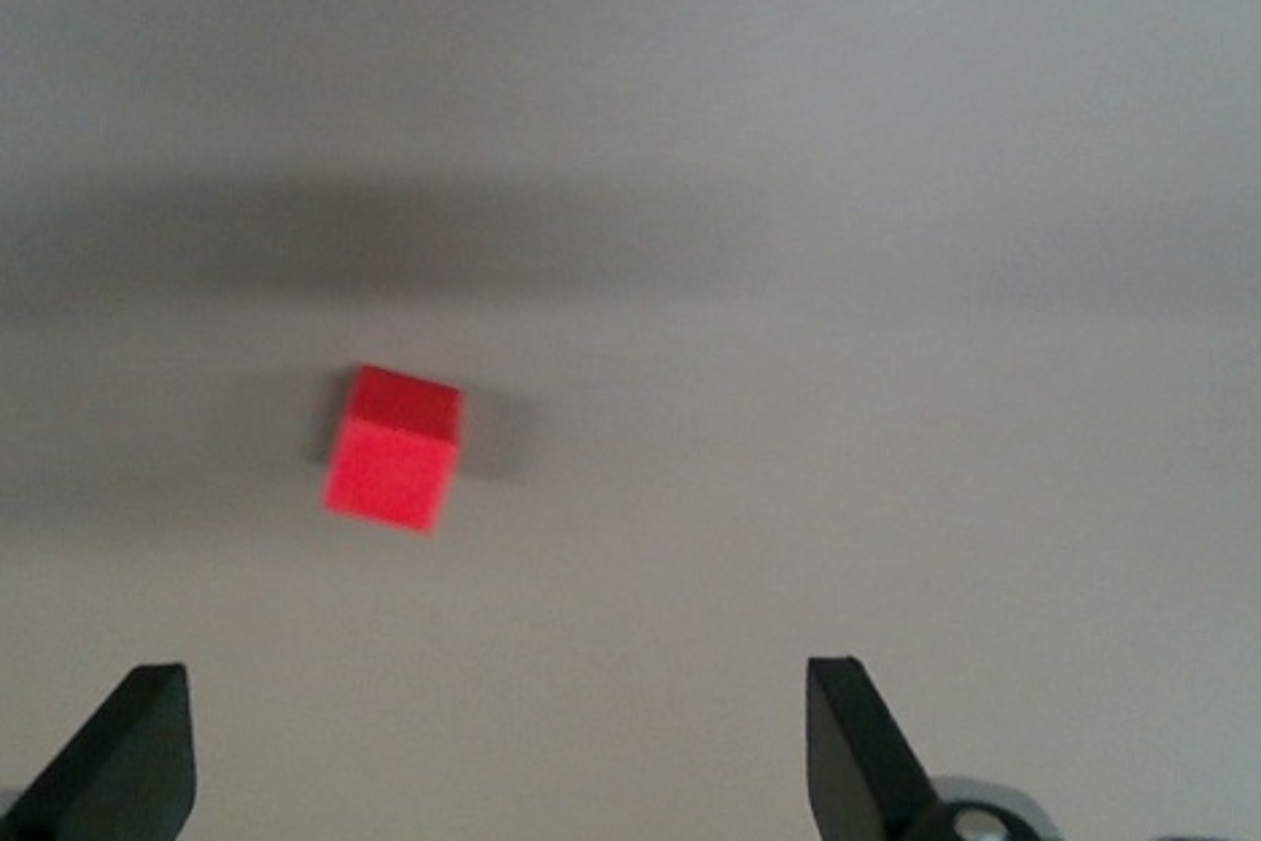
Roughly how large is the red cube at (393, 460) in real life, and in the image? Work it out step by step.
Physical size ≈ 4.6 cm
Endpoints: (378, 519), (415, 378)
Size in the image = √((415 - 378)² + (519 - 378)²) = 146 px
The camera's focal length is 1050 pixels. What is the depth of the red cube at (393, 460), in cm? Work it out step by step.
Distance = focal length × physical size / size in the image = 1050 × 4.6 / 146 = 33.1 cm
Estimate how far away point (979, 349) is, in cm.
34.1
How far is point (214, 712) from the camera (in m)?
0.402
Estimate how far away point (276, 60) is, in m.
0.295
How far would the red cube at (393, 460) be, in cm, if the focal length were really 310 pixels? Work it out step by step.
Distance = focal length × physical size / size in the image = 310 × 4.6 / 146 = 9.8 cm
